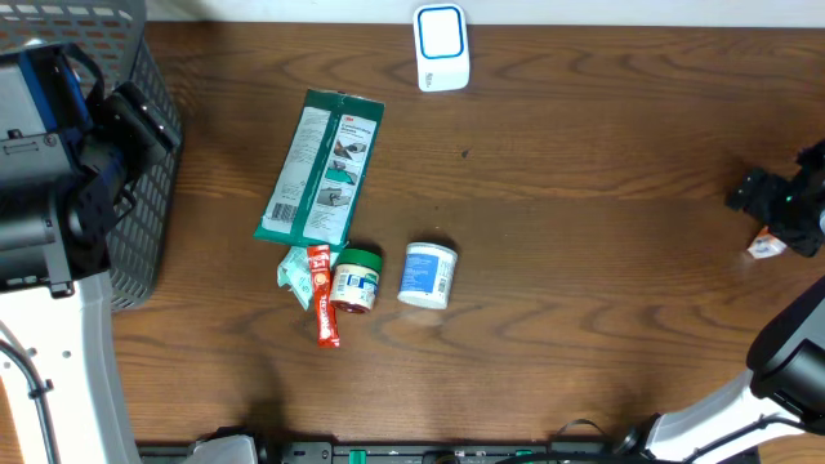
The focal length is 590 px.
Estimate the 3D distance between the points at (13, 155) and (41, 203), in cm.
6.0
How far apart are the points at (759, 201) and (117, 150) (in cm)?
78.7
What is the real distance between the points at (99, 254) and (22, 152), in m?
0.080
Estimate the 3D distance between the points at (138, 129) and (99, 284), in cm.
18.1
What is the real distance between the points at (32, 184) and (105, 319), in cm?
9.4
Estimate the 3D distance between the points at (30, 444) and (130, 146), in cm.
25.5
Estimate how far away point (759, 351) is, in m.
0.521
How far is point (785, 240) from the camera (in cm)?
81.2
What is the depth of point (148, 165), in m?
0.519
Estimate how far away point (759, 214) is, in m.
0.805
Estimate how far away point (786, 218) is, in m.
0.760
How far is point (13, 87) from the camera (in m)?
0.360
